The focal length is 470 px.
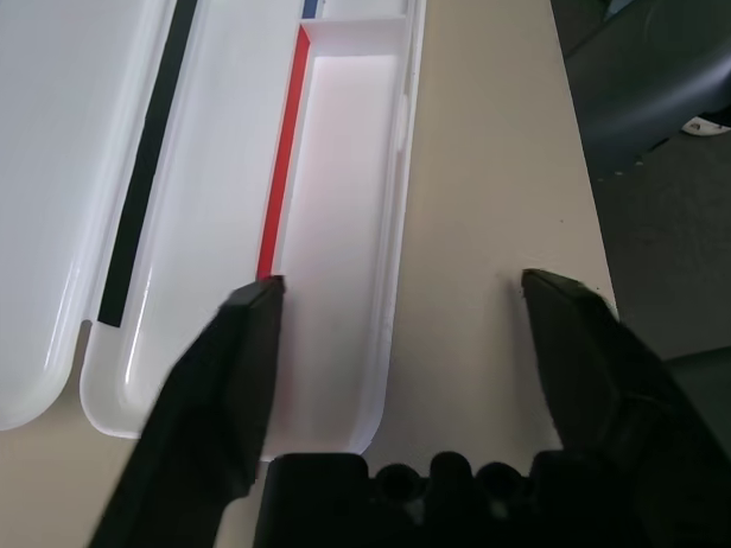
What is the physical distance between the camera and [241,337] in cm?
9.7

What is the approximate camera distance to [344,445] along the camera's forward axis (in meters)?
0.131

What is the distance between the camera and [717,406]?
24.2cm

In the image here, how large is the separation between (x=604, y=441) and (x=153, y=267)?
133 millimetres

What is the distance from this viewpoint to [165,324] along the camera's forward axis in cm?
14.5

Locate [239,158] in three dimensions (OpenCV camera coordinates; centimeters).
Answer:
(-4.2, -3.8, 15.4)

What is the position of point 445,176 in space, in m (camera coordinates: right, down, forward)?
(0.025, -0.031, 0.149)

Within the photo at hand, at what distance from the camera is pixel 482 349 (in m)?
0.133

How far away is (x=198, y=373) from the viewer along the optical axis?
0.281 ft

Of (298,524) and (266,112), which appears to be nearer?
(298,524)

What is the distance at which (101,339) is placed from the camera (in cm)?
14.2

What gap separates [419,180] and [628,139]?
0.827ft

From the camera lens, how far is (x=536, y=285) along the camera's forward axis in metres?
0.118

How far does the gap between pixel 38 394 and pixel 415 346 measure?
0.111 m

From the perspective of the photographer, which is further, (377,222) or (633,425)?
(377,222)

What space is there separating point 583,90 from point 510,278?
0.270 metres

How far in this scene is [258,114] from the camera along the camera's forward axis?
157mm

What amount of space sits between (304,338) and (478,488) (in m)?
0.082

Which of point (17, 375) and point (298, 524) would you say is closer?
point (298, 524)

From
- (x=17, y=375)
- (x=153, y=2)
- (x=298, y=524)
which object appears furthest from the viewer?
(x=153, y=2)

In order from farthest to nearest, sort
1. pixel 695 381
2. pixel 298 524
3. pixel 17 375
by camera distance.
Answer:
1. pixel 695 381
2. pixel 17 375
3. pixel 298 524

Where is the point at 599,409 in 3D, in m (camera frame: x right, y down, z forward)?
(0.043, 0.025, 0.086)

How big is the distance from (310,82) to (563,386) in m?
0.125
